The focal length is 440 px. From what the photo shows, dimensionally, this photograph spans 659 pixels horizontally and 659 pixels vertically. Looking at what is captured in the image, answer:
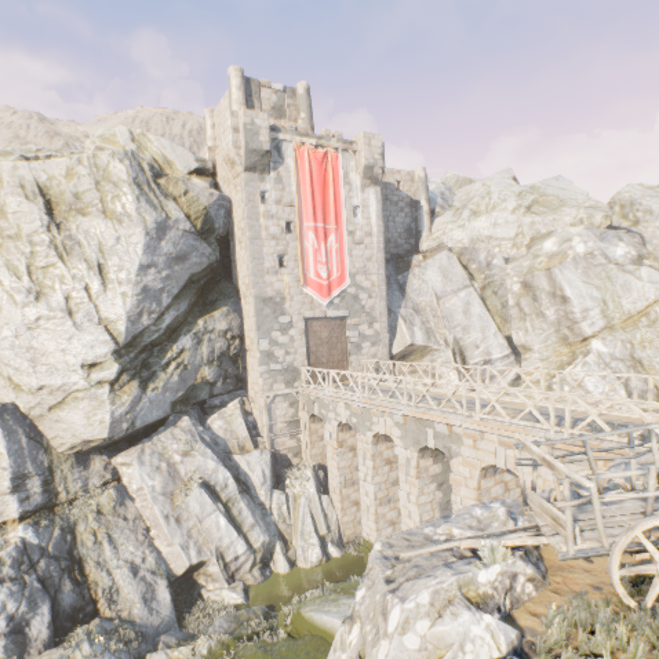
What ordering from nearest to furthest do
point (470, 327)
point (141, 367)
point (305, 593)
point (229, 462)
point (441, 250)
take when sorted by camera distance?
point (305, 593) < point (141, 367) < point (229, 462) < point (470, 327) < point (441, 250)

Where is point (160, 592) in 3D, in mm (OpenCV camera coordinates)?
(-7115, 11059, 17308)

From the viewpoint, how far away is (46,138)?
71.7 meters

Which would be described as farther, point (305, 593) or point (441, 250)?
point (441, 250)

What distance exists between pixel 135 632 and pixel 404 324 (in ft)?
73.2

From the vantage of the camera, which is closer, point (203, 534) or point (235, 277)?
point (203, 534)

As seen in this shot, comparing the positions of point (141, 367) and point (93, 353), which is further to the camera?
point (141, 367)

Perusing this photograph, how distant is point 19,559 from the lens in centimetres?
1520

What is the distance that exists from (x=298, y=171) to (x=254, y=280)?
6706 mm

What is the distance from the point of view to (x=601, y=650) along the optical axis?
430 cm

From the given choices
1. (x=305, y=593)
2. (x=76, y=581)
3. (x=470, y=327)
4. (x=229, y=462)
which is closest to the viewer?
(x=76, y=581)

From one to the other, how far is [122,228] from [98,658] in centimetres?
1773

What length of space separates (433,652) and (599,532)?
2.38 meters

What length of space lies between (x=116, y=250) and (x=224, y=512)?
13.3 meters

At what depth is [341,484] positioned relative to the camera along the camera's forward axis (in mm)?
22433

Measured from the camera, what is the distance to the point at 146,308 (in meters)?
20.8

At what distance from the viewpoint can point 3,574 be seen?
14593mm

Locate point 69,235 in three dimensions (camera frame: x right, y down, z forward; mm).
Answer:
(-12142, -4321, 20736)

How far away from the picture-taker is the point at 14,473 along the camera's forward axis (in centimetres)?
1710

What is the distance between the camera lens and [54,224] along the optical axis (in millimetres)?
20877

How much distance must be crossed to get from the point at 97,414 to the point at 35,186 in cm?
1147

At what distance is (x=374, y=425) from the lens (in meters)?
19.5

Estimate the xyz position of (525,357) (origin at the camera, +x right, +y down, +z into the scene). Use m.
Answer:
(13.00, 2.00, 29.67)
